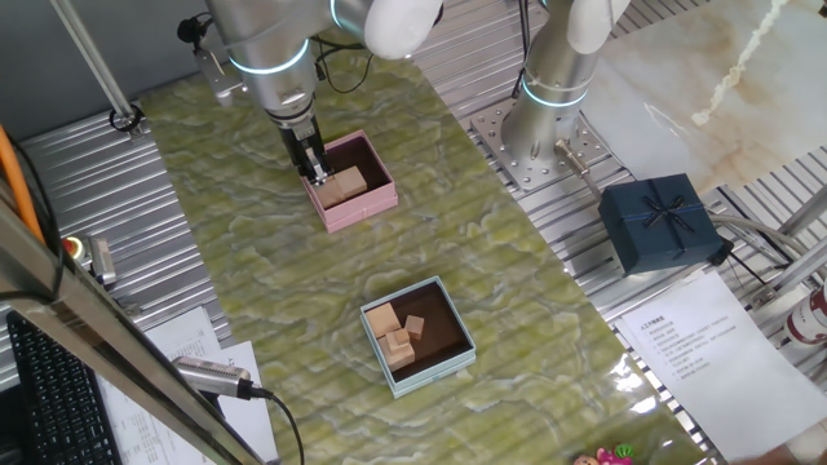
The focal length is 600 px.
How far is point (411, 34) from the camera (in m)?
0.676
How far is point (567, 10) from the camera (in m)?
0.931
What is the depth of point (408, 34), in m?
0.673
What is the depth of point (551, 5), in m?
0.964
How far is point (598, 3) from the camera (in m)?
0.907
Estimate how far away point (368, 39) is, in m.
0.665
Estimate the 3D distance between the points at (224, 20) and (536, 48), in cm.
58.7
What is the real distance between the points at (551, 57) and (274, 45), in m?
0.530
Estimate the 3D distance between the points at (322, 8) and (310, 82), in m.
0.122
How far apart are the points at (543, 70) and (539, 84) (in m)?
0.035
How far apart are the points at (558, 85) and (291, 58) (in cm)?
54.1
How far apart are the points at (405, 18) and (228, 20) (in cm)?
19.6
